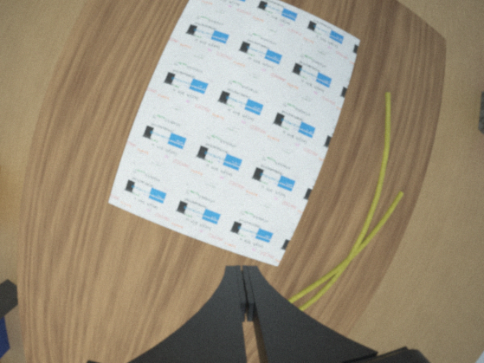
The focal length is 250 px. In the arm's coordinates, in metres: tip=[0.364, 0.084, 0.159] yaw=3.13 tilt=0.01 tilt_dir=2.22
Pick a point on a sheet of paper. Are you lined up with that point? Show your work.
Sheet of paper: at (236, 120)
Where the gripper would land: (229, 206)
Error right in the image: about 0.006 m
Error up in the image: about 0.091 m
Image right, in the arm's axes = (cos(yaw), sin(yaw)) = (cos(3.13), sin(3.13)) = (-1.000, 0.012)
Image up, in the arm's axes = (-sin(yaw), cos(yaw)) = (-0.012, -1.000)
Move = error right * image right + error up * image up = 0.006 * (-1.000, 0.012) + 0.091 * (-0.012, -1.000) = (-0.007, -0.091) m
Goal = tip + move = (0.364, 0.084) + (-0.007, -0.091) = (0.357, -0.007) m
Length of the move = sqrt((-0.007)^2 + (-0.091)^2) = 0.091 m
Lined up (within 0.02 m)? 0.091 >= 0.02, so no
